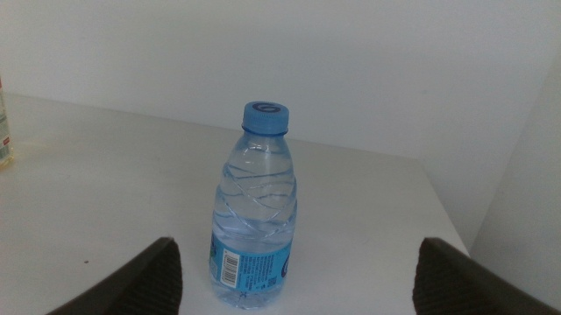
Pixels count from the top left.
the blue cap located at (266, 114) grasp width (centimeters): 3.0
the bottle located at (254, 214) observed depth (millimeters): 278
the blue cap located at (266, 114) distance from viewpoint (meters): 0.268
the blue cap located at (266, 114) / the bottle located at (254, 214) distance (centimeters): 7.1
